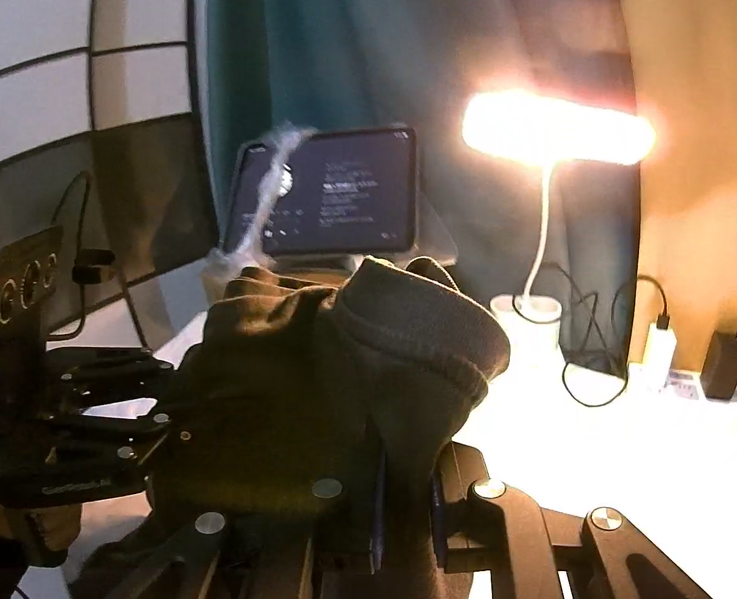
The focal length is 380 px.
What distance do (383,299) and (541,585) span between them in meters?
0.07

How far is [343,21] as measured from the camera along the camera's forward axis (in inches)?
17.01

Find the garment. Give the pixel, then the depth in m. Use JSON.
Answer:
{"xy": [316, 392], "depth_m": 0.128}

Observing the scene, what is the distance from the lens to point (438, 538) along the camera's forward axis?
0.222 ft

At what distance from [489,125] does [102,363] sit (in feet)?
0.93

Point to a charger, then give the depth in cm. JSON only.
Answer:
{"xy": [726, 364], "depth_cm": 26.2}

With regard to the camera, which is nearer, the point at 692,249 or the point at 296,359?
the point at 296,359

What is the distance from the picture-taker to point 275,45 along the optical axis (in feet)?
1.75

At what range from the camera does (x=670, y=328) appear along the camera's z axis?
12.92 inches

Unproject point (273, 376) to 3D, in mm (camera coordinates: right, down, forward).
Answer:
(-36, 29, 141)

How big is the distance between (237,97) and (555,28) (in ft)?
1.48

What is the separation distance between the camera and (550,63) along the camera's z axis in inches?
11.45

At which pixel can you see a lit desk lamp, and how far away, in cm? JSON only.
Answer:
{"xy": [558, 128], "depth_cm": 24.0}

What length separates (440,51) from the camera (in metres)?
0.36

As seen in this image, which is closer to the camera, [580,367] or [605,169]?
[605,169]

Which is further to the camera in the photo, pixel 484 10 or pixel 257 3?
pixel 257 3

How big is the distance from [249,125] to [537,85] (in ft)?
1.42

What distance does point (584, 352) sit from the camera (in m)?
0.42

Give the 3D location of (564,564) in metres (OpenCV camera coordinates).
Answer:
(0.038, 0.053, 0.055)

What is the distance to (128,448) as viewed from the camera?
11.0cm
